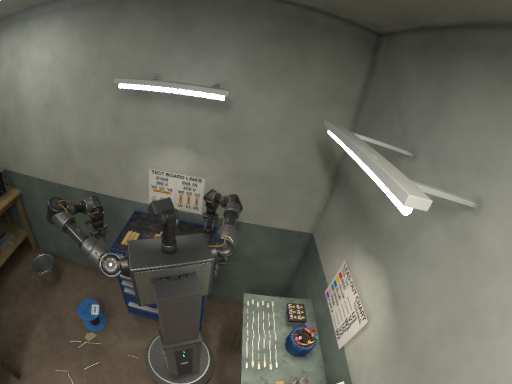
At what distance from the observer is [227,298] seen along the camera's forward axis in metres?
2.293

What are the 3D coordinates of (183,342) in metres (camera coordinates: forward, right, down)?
(1.024, -0.373, 0.773)

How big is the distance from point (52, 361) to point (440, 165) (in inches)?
113.45

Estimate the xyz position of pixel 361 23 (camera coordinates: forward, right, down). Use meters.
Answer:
(1.074, 0.624, -0.996)

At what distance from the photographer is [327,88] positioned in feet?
4.358

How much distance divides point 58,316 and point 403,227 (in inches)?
109.42

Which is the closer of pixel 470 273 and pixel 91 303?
pixel 470 273

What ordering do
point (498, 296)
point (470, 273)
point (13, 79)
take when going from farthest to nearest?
point (13, 79)
point (470, 273)
point (498, 296)

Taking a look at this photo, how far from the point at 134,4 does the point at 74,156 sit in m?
1.221

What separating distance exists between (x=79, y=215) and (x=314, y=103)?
7.124ft

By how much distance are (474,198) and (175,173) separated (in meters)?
1.644

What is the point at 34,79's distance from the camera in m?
1.166

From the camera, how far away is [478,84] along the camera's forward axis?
0.489 meters

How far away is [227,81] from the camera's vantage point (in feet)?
4.303

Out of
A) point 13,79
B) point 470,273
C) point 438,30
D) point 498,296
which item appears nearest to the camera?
point 498,296

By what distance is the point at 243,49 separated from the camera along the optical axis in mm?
1217

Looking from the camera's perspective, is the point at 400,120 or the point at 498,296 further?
the point at 400,120

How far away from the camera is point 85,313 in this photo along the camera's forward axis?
1.504 meters

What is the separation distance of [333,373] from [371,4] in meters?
1.859

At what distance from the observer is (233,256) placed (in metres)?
1.985

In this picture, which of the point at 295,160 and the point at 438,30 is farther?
the point at 295,160

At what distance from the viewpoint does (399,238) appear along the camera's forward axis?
857 mm

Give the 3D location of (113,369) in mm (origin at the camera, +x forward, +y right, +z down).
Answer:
(1337, -1173, 1461)
